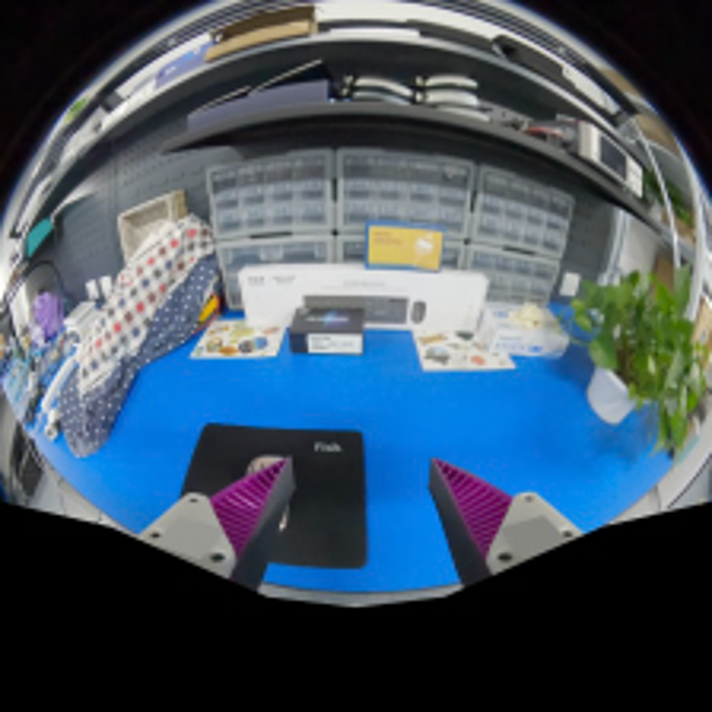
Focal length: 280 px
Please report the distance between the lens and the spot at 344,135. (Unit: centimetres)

Roughly 52.7 cm from the viewpoint.

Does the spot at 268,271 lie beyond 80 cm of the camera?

no

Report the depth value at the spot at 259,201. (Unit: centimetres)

I'd say 50.5 cm.

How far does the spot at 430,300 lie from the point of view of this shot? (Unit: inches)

I'd say 22.5 in.

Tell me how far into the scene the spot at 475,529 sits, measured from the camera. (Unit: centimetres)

8.2 cm or so.

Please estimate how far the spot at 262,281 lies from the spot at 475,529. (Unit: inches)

Estimated: 22.7 in.

